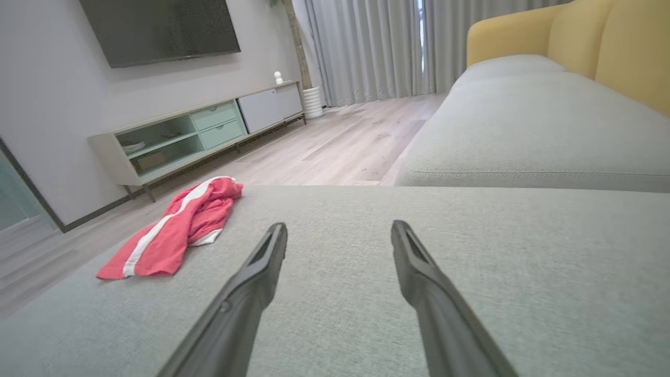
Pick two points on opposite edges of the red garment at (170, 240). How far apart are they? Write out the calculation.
Physical size ≈ 20.8 cm
Edges: (135, 274), (234, 182)
Size in the image = √((234 − 135)² + (274 − 182)²) = 135 px
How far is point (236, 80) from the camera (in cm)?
261.6
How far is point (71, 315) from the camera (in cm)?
29.6
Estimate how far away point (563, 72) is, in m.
1.06
